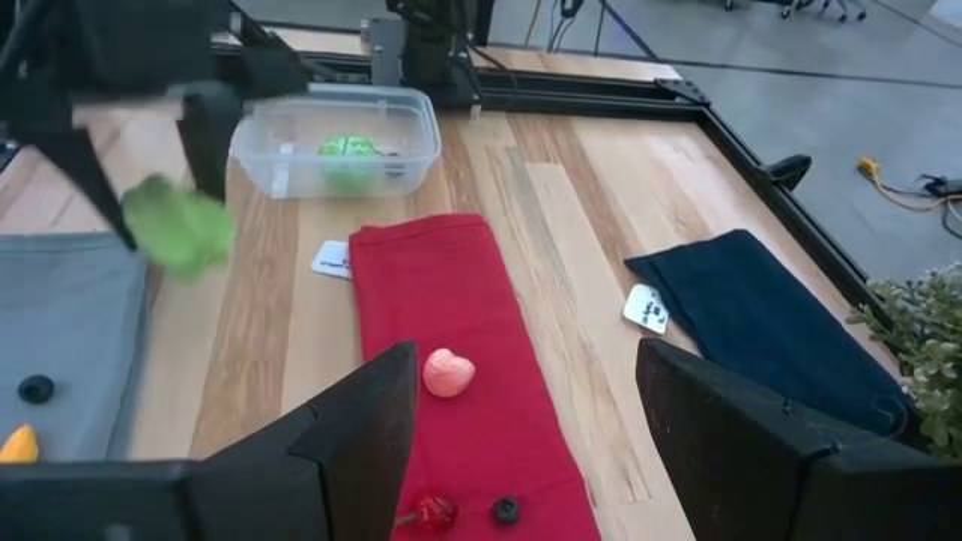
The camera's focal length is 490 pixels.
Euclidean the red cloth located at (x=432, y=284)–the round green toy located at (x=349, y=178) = 13 cm
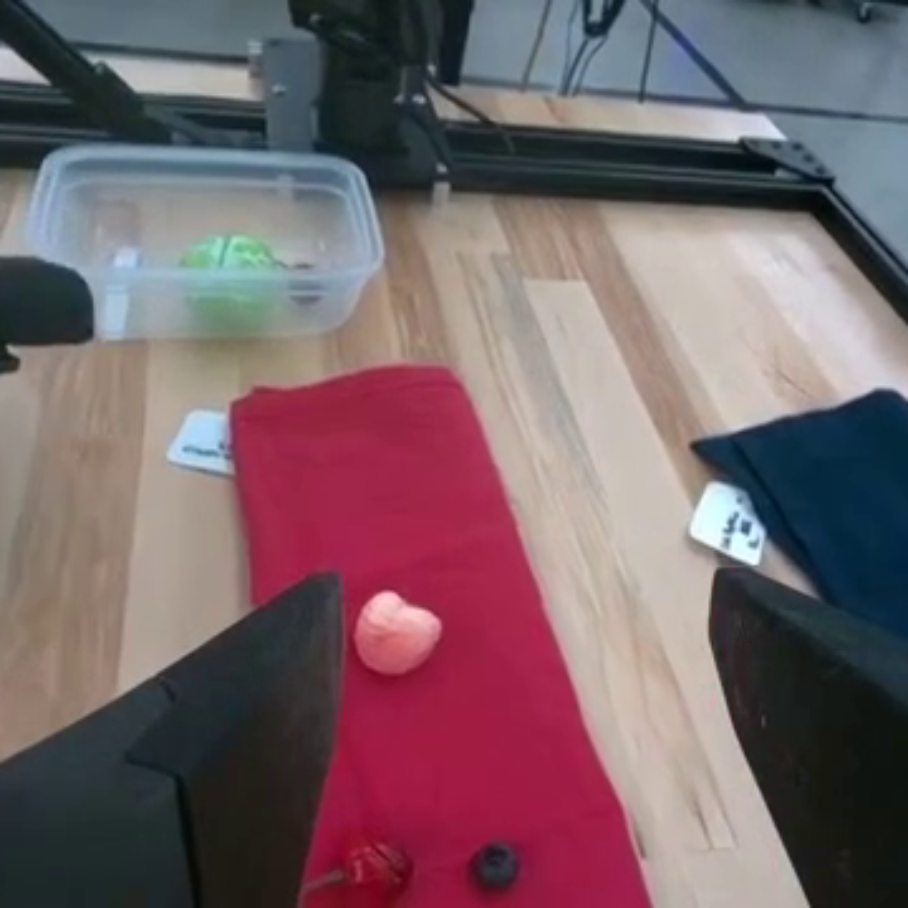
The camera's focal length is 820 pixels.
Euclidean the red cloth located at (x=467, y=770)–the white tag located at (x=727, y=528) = 19 cm
